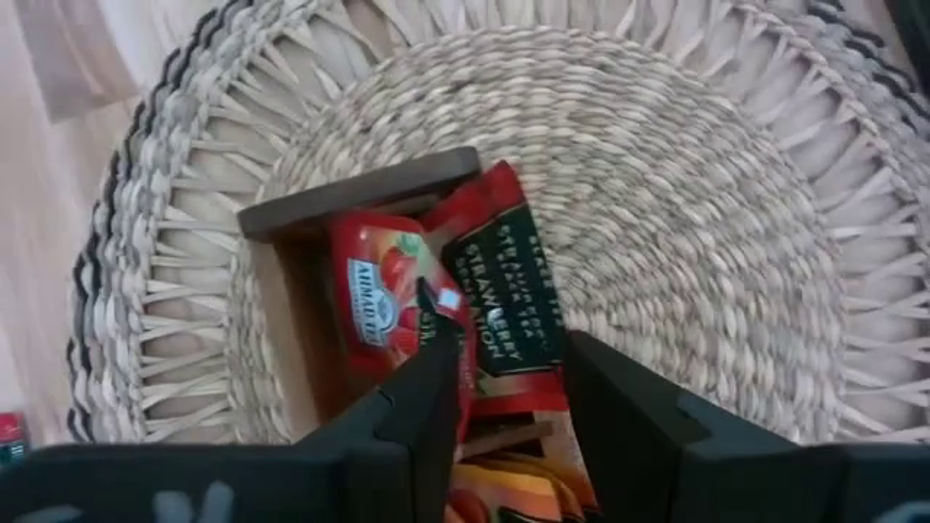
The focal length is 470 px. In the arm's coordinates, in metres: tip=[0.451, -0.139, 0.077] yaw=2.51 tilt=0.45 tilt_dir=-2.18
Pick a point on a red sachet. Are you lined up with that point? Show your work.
Red sachet: pixel (487, 276)
Spot straight below the gripper: (507, 339)
Gap right in the picture ≈ -0.005 m
Gap up in the picture ≈ 0.016 m
Picture right, in the arm's axes = (cos(yaw), sin(yaw)) = (cos(2.51), sin(2.51)) = (-0.807, 0.590)
Picture up, in the arm's axes = (-sin(yaw), cos(yaw)) = (-0.590, -0.807)
Move = gap right × picture right + gap up × picture up = -0.005 × (-0.807, 0.590) + 0.016 × (-0.590, -0.807) = (-0.005, -0.016) m
Target = tip + move = (0.451, -0.139) + (-0.005, -0.016) = (0.446, -0.155) m
Distance to move = √((-0.005)² + (-0.016)²) = 0.017 m
Lined up (within 0.02 m)? 0.017 < 0.02, so yes
